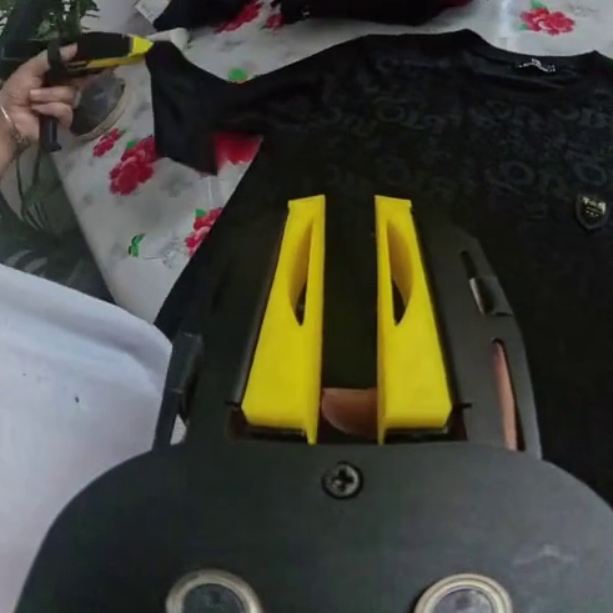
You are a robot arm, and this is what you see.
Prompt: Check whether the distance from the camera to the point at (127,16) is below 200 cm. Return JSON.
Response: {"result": true}

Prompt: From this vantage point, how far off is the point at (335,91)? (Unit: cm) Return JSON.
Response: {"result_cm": 52.6}

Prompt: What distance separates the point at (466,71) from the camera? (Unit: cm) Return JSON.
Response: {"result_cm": 43.4}

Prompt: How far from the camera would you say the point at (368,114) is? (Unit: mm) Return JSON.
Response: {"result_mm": 490}

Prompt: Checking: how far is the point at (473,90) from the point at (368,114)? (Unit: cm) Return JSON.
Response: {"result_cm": 17.5}

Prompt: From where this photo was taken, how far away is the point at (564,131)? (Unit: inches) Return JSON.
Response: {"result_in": 14.1}

